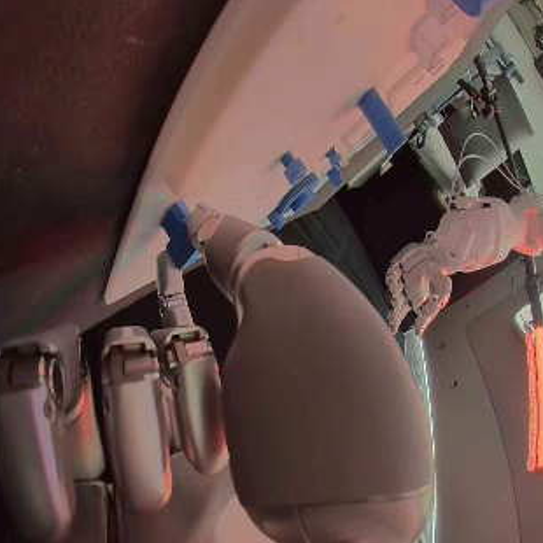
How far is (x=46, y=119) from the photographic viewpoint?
40mm

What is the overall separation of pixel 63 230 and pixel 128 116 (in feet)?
0.163

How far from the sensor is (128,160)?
8.0cm

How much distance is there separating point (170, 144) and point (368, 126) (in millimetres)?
246

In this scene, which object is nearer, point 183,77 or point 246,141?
point 183,77

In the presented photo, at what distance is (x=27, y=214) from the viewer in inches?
2.07

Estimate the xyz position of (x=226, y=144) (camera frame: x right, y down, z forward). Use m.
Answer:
(-0.017, -0.041, 0.090)

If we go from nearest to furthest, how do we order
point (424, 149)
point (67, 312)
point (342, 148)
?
point (67, 312)
point (342, 148)
point (424, 149)

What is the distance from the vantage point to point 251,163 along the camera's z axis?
127mm

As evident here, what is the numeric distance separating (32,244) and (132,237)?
0.054 meters

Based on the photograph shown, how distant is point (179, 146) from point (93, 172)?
1.32 inches

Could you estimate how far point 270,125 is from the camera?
0.102 meters

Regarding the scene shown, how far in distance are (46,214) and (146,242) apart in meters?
0.071

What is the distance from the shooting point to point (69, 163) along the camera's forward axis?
0.057m

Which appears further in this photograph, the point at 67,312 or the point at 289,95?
the point at 67,312

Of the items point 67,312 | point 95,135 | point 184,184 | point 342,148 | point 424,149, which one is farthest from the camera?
point 424,149

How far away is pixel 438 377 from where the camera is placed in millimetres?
1818

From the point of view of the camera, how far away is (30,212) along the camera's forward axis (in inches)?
2.11

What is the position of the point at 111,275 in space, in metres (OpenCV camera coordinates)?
(-0.105, 0.000, 0.132)

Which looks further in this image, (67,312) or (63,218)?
(67,312)

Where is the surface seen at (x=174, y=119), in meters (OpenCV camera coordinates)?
(-0.034, -0.045, 0.076)

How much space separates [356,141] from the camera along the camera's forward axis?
0.891 feet

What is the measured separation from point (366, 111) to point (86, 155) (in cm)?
16.0
